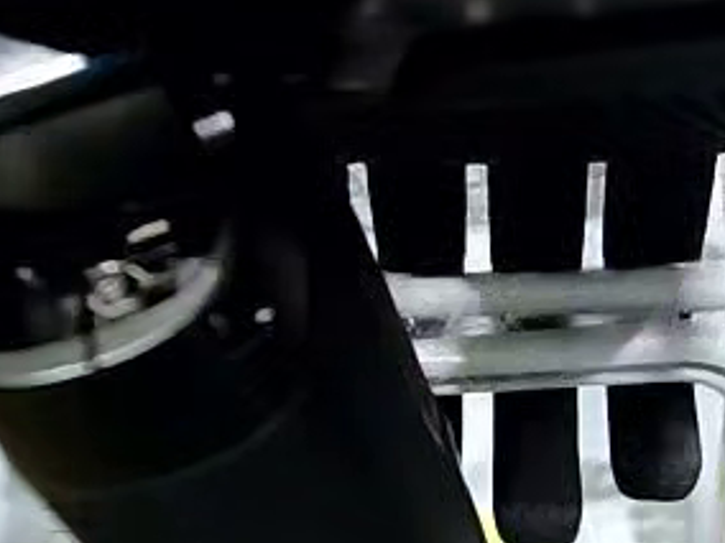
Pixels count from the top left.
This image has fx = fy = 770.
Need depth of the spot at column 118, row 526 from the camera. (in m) About 0.064 m.
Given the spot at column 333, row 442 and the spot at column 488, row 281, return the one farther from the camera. I'd go with the spot at column 488, row 281.
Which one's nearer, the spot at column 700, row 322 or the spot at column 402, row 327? The spot at column 402, row 327, by the look of it.
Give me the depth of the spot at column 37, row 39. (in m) Close to 0.060 m.
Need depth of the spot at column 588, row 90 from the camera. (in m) 0.061 m or so.
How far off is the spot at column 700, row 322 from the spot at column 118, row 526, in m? roughly 0.085 m
